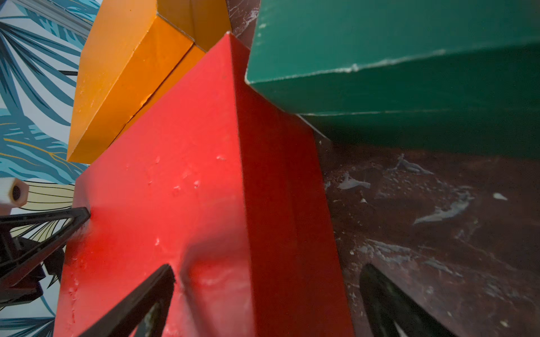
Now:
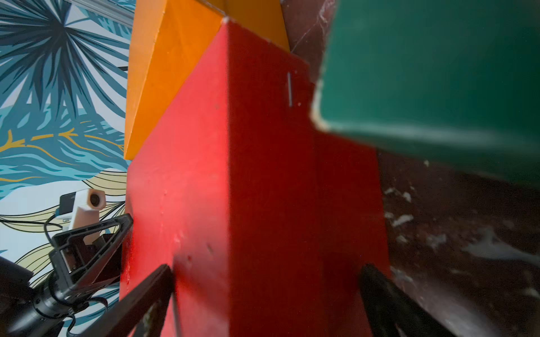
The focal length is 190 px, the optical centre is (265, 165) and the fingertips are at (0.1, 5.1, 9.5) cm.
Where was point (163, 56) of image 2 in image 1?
[139, 62]
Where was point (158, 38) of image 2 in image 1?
[137, 48]
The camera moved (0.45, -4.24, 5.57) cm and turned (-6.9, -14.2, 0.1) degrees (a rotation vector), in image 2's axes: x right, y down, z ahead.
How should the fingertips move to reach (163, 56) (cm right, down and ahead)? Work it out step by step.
In image 1: (139, 62)
Lens distortion: small
Corrected for the turn = (139, 62) rotated by (6.9, 14.2, -0.1) degrees = (192, 46)
Shift in x = 192 - 163 = 29 px
Pixels from centre = 192 - 265 = -73 px
Depth = (focal length * move right - pixels from centre * move ahead) / shift = (190 * 0.45 - (-73) * 5.57) / 29 = (85.5 - (-406.61)) / 29 = 492.11 / 29 = 17.0 cm
Right of the camera: about -9.1 cm
Down from the camera: about -9.2 cm
Offset = (right, down, depth) - fingertips = (-9.1, -9.2, 17.0) - (0.1, 5.1, 9.5) = (-9.2, -14.3, 7.5) cm
If I closed now, would that point be between the fingertips? no
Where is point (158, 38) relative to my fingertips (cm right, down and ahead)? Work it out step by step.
In image 1: (137, 48)
Lens distortion: small
Corrected for the turn = (137, 48) rotated by (6.9, 14.2, -0.1) degrees = (190, 32)
Shift in x = 190 - 158 = 32 px
Pixels from centre = 190 - 265 = -75 px
Depth = (focal length * move right - pixels from centre * move ahead) / shift = (190 * 0.45 - (-75) * 5.57) / 32 = (85.5 - (-417.75)) / 32 = 503.25 / 32 = 15.7 cm
Right of the camera: about -8.8 cm
Down from the camera: about -9.8 cm
Offset = (right, down, depth) - fingertips = (-8.8, -9.8, 15.7) - (0.1, 5.1, 9.5) = (-8.9, -14.9, 6.2) cm
If I closed now, would that point be between the fingertips? no
